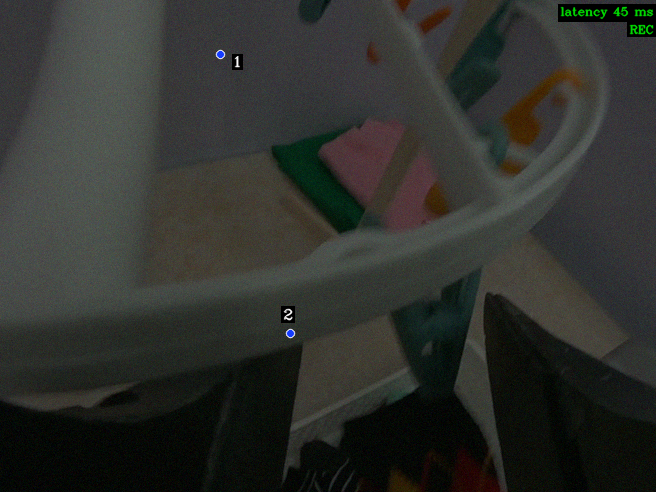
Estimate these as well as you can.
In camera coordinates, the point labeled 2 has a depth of 0.09 metres.
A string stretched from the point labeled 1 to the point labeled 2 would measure 0.63 metres.
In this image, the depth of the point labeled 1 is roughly 0.66 metres.
